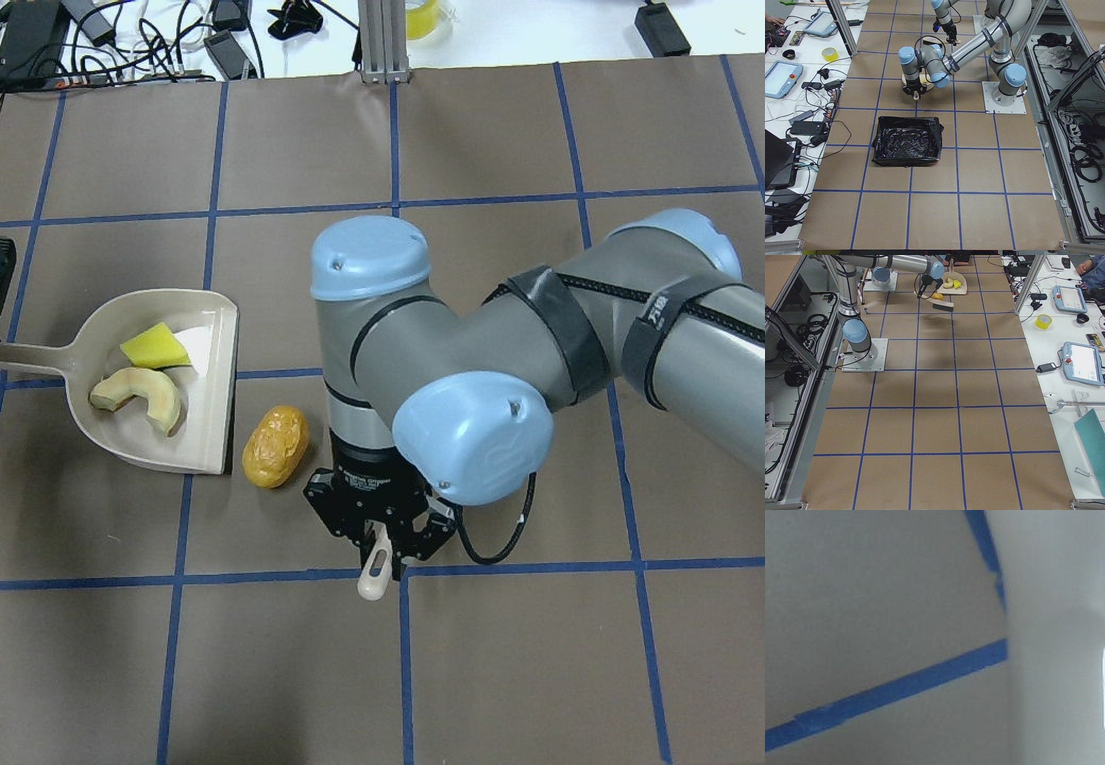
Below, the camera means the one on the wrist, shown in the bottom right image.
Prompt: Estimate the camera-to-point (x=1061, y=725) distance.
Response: 119 mm.

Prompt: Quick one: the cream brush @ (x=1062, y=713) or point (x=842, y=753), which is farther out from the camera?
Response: Point (x=842, y=753).

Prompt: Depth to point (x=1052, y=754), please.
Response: 120 mm.

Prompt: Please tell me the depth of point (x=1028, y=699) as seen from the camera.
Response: 122 mm.

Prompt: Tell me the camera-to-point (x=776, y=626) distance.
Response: 230 mm.

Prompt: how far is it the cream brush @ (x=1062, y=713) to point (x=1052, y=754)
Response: 9 mm.

